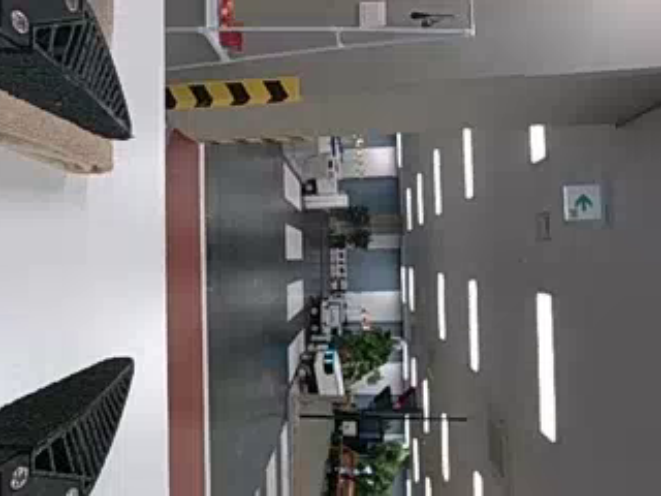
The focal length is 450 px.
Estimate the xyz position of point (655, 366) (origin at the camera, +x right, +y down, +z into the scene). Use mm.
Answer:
(1803, 660, 2565)

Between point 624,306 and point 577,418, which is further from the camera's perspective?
point 577,418

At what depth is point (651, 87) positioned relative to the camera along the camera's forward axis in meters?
2.237

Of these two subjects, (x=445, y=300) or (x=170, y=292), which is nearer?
(x=170, y=292)

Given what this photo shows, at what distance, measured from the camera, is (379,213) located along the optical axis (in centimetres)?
1196.5

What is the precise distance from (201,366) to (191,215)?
0.999 m

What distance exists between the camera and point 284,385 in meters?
6.098

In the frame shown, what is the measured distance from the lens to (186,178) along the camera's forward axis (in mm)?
2847

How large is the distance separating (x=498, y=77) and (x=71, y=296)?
214.1 centimetres

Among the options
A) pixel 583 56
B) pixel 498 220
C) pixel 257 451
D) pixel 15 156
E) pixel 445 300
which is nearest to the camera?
pixel 15 156

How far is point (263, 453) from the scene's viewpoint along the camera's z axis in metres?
4.731

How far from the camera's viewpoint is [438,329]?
29.013 ft

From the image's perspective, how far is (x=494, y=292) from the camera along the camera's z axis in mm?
5544

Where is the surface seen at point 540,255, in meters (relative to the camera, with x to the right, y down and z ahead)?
(1.881, 0.064, 4.121)

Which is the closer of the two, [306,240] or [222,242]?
[222,242]

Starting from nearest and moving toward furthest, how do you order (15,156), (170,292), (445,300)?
(15,156)
(170,292)
(445,300)

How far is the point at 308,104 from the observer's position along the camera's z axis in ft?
7.541

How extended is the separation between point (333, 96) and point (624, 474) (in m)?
2.919

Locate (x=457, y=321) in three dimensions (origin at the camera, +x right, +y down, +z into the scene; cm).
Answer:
(212.5, 123.3, 765.7)

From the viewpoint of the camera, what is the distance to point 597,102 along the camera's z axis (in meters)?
2.417

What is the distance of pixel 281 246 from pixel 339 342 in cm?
368.5

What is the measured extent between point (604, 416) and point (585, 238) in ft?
4.008

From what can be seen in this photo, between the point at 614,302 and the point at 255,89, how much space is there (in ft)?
8.491
